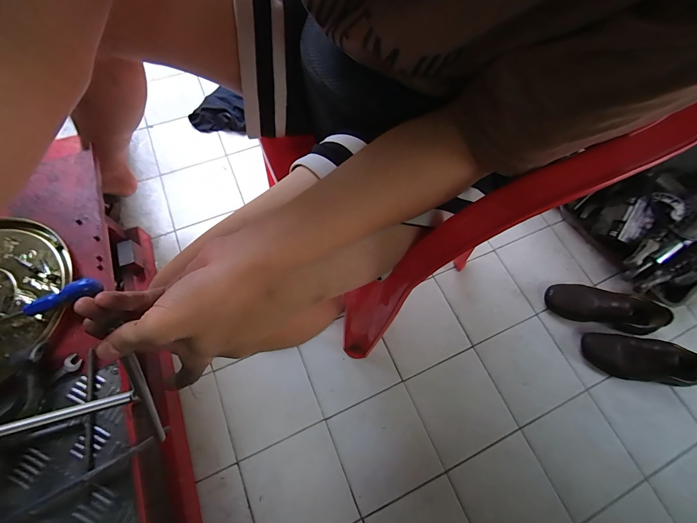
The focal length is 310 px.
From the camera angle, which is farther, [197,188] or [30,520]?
[197,188]

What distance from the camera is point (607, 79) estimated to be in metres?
0.18

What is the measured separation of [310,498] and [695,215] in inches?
45.72

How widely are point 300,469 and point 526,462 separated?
51.4 cm

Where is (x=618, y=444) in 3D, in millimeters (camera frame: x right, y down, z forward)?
(633, 430, 733)

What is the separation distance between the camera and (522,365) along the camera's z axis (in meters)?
0.77

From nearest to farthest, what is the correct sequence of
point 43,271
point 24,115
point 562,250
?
point 24,115 → point 43,271 → point 562,250

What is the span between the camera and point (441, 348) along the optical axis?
770 mm

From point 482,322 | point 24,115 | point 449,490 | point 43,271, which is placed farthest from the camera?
point 482,322

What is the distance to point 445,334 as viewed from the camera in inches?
31.09

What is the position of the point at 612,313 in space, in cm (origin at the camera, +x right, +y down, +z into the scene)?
(66.4, 13.2, 78.4)

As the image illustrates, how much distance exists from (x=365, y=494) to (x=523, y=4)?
789 mm

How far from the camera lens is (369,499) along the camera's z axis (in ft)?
2.12

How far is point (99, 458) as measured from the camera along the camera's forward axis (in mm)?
384

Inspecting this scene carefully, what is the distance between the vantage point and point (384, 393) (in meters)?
0.74

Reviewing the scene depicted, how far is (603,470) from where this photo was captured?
0.69m

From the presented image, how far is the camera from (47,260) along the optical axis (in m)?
0.47

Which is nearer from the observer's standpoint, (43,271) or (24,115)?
(24,115)

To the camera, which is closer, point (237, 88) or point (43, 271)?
point (237, 88)

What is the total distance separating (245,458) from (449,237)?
2.152 ft

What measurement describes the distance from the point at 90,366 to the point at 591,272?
1.17 meters

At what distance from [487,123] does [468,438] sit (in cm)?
68.6

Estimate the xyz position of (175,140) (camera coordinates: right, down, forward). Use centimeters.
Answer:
(-54.3, -38.2, 98.1)
